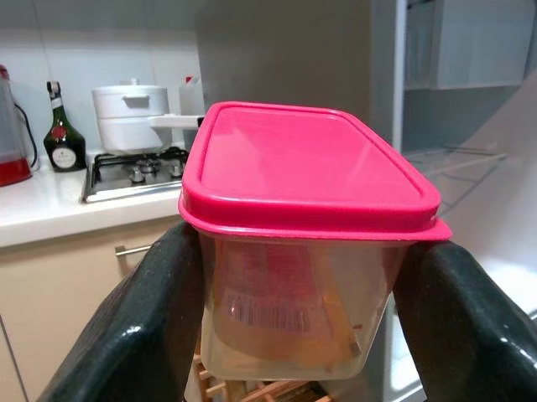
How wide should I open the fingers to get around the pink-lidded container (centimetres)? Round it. 5 centimetres
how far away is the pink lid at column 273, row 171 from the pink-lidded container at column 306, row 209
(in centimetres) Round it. 2 centimetres
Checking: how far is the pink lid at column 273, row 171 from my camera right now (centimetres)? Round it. 9 centimetres
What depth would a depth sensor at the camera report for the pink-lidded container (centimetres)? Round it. 7 centimetres
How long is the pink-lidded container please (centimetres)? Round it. 11 centimetres
